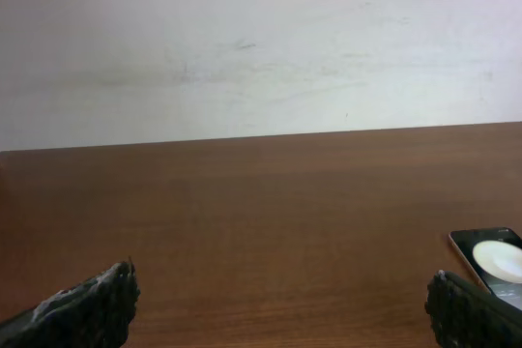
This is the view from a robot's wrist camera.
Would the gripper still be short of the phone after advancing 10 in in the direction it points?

Nope

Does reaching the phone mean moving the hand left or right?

Right

